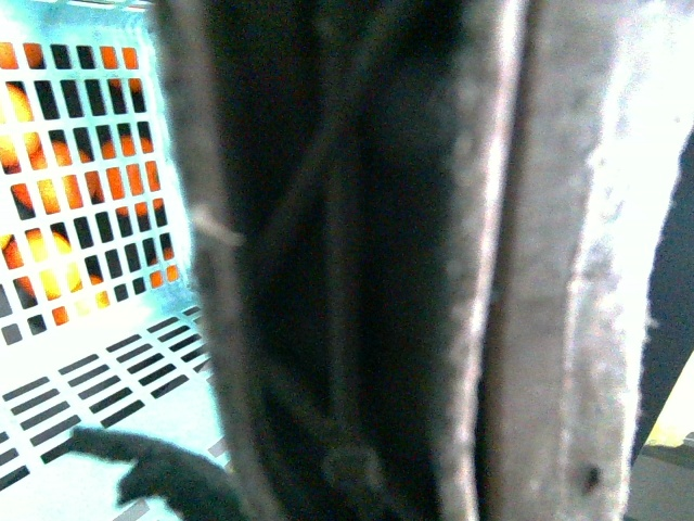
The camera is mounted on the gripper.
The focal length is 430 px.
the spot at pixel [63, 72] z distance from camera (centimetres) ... 25.3
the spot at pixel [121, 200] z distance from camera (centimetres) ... 29.2
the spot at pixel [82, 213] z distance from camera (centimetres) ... 27.4
